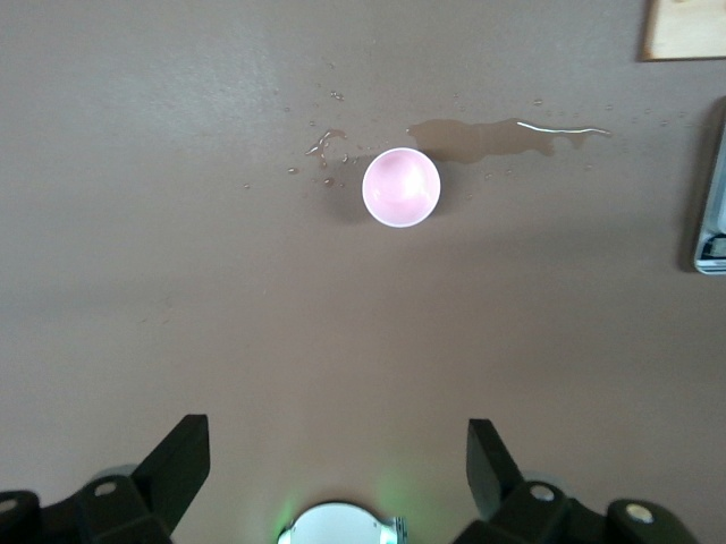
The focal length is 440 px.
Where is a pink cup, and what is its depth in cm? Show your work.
Position in the image: (402, 181)
Opposite edges: (401, 147), (401, 227)
Apparent span = 227 − 147 = 80 px
Physical span ≈ 8.8 cm
Depth = focal length × physical span / apparent span = 440 × 8.8 / 80 = 48.4 cm
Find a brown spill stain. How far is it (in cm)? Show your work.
Position in the image: (445, 141)
Opposite edges: (509, 119), (509, 154)
Apparent span = 154 − 119 = 35 px
Physical span ≈ 3.8 cm
Depth = focal length × physical span / apparent span = 440 × 3.8 / 35 = 47.8 cm
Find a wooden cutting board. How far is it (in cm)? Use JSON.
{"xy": [686, 28], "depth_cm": 44.2}
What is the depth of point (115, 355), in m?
0.594
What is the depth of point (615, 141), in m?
0.494
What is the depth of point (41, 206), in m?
0.525
